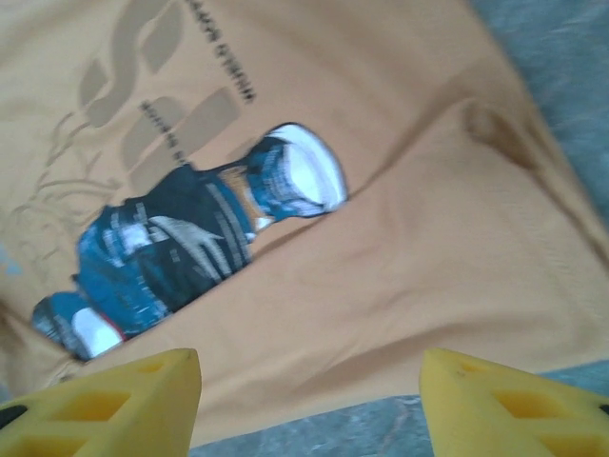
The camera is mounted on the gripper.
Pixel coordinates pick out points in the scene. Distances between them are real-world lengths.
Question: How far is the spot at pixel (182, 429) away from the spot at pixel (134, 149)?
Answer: The distance is about 19.4 centimetres.

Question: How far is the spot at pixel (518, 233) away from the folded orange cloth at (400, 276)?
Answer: The distance is about 5.4 centimetres.

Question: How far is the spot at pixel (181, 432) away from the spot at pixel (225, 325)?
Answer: The distance is about 16.5 centimetres.

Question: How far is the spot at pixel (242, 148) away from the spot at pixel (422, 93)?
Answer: The distance is about 9.4 centimetres.

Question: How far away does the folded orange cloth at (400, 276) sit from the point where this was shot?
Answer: The depth is 17.8 centimetres.

